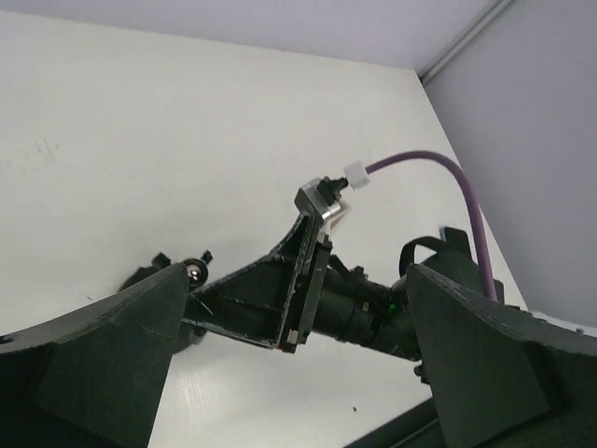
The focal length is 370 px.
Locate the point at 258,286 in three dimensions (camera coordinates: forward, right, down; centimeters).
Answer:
(26.0, -3.0, 4.0)

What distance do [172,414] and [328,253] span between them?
0.959ft

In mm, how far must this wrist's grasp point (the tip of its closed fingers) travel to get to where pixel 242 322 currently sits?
123

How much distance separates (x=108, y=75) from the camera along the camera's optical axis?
542 millimetres

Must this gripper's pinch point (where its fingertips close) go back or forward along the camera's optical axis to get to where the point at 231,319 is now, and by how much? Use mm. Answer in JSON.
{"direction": "forward", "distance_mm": 106}

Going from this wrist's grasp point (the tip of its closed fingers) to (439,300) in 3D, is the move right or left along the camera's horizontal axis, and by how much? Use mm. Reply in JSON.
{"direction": "right", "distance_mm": 45}

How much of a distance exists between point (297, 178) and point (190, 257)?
0.234m

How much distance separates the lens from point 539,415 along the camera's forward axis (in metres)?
0.067

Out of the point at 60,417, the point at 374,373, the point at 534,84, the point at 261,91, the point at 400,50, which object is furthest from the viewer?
the point at 400,50

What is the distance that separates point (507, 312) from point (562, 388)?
0.112ft

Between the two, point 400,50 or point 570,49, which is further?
point 400,50

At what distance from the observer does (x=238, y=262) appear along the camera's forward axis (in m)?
0.524

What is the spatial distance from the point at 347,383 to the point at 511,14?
818mm

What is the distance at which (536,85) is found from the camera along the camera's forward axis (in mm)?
752

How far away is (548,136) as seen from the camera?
0.751 metres

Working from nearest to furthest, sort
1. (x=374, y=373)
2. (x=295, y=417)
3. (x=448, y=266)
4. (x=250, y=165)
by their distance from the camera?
(x=448, y=266)
(x=295, y=417)
(x=374, y=373)
(x=250, y=165)

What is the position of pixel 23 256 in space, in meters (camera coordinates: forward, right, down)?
(0.408, -0.313, 0.030)

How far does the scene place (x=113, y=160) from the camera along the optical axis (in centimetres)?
49.8

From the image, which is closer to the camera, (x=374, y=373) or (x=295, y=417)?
(x=295, y=417)

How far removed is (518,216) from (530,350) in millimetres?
886

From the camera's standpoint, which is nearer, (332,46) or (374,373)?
(374,373)

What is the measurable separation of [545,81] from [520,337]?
868 millimetres

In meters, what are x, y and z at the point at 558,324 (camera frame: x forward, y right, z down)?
(0.789, 0.562, 0.205)

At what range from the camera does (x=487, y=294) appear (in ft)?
0.789

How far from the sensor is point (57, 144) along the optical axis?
47.1 cm

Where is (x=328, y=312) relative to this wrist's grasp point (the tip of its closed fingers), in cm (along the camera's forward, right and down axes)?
(13.2, 2.3, 4.6)

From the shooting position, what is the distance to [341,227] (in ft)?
2.092
